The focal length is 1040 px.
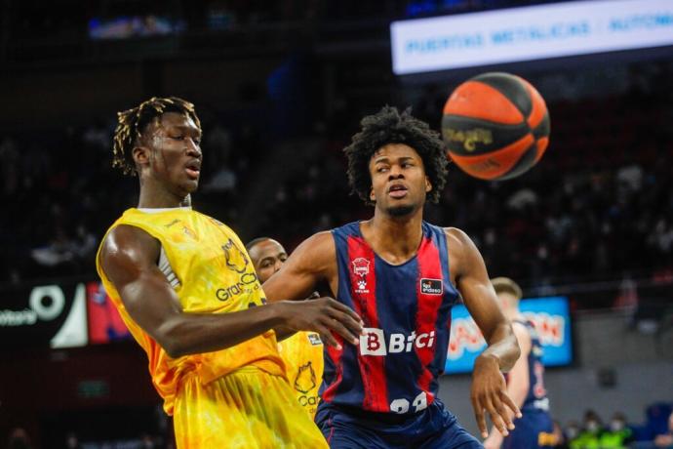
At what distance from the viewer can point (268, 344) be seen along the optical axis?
3.75 meters

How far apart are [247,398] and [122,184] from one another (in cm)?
1624

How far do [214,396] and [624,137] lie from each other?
16.0m

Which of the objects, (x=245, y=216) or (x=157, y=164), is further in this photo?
(x=245, y=216)

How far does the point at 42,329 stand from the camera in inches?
564

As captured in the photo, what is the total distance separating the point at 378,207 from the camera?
4469mm

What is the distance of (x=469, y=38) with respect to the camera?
57.9 feet

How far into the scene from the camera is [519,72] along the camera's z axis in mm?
19188

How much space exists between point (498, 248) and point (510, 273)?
0.72 meters

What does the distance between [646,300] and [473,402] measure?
9.27 meters

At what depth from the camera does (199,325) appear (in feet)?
10.8

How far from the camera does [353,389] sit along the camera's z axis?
14.0 ft

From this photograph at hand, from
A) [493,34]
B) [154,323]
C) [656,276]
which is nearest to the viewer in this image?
[154,323]

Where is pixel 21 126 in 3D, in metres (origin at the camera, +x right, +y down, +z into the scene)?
(-6.78, -2.11, 22.48)

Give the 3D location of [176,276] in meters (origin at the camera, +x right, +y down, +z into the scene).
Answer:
(-0.55, 0.18, 3.57)

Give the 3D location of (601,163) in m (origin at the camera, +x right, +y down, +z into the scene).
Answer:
(4.48, -1.03, 17.66)

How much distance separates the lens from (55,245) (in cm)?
1652

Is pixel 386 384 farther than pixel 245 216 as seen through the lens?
No

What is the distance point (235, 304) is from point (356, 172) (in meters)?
1.26

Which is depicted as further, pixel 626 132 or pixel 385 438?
pixel 626 132

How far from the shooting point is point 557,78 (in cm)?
2064

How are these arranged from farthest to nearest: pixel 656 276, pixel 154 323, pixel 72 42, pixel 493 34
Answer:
1. pixel 72 42
2. pixel 493 34
3. pixel 656 276
4. pixel 154 323

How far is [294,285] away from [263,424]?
3.07ft
